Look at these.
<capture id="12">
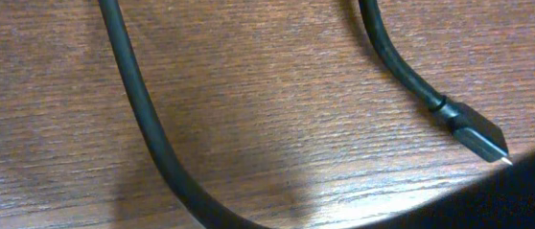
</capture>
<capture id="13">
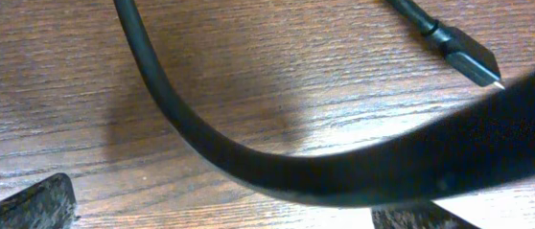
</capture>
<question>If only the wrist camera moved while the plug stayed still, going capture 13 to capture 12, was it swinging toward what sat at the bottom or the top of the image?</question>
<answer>the top</answer>
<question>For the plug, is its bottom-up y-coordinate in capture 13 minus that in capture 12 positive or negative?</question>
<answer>positive</answer>
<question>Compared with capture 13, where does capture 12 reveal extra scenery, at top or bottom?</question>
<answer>top</answer>
